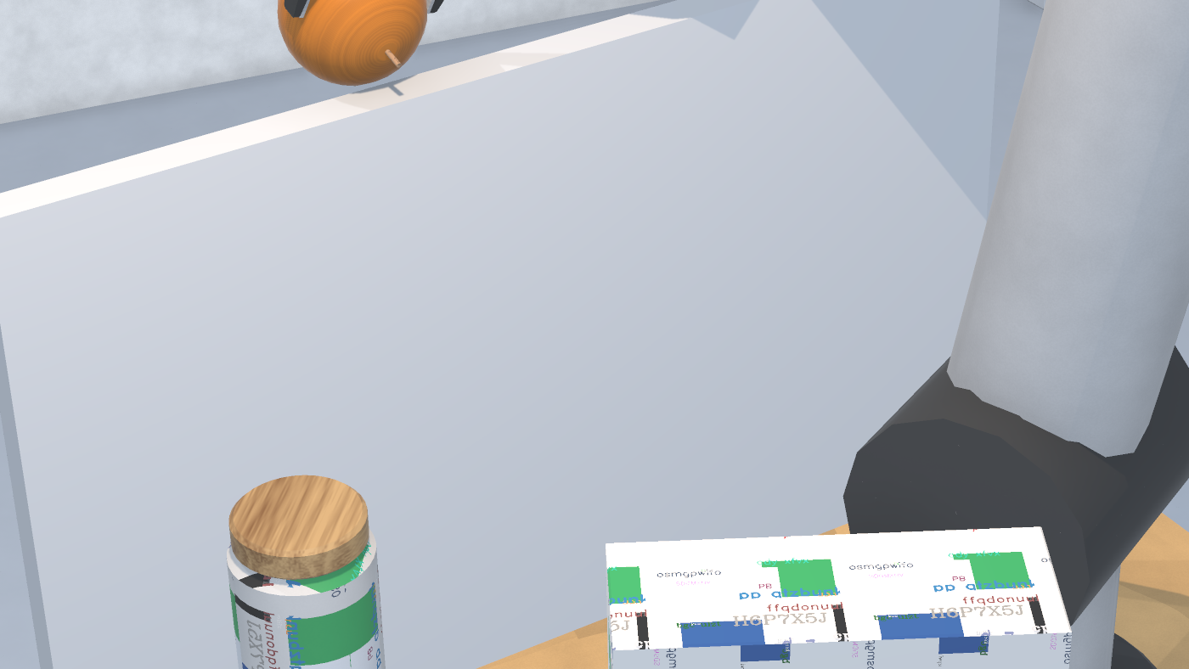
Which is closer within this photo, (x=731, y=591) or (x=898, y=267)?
(x=731, y=591)

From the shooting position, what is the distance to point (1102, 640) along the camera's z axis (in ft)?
3.961

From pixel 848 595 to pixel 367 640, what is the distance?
0.914ft

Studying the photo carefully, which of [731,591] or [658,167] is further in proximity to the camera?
[658,167]

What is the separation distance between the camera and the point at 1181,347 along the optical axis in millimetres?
3208

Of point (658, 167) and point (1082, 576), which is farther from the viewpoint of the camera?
point (658, 167)

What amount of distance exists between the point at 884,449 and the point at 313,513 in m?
0.239

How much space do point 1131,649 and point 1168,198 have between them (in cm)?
29.5

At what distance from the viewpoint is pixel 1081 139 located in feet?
3.451

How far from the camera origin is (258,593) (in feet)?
3.876

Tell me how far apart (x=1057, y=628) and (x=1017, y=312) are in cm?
16.3

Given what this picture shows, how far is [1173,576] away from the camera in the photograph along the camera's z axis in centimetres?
138.4

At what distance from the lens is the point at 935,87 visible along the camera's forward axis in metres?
1.444

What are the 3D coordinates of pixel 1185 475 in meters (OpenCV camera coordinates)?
(0.250, 0.059, 1.208)

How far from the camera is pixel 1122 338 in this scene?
1098 millimetres

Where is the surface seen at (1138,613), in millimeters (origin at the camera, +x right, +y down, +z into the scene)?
(259, 133, 1360)

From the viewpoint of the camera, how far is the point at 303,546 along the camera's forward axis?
1.172 m
